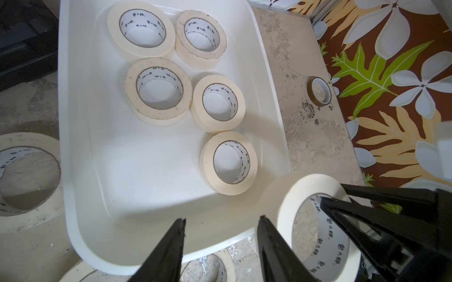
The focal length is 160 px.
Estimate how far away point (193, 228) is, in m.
0.27
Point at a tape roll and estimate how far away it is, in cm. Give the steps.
Position in the image: (131, 15)
Endpoints: (110, 35), (173, 25)
Span in the image = √((173 - 110)² + (35 - 25)²) = 64 px
Actual span ≈ 11.5 cm
Depth = focal length · actual span / span in the image = 160 · 11.5 / 64 = 28.8 cm
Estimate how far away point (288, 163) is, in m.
0.29
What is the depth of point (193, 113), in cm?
32.1
